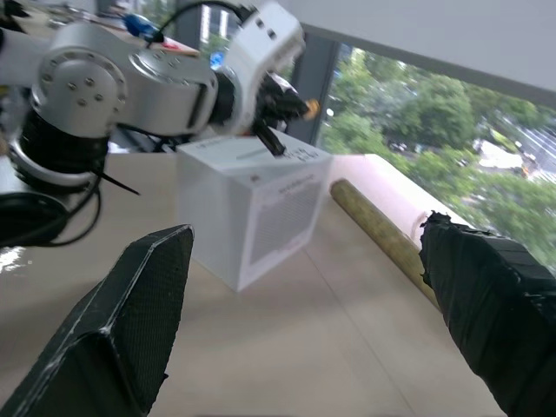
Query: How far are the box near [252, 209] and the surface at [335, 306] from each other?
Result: 17.1 cm
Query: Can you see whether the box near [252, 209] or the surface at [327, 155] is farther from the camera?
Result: the surface at [327, 155]
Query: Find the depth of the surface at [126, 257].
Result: 7.4 cm
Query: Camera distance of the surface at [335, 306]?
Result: 42.3 cm
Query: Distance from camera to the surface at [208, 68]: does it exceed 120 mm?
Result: yes
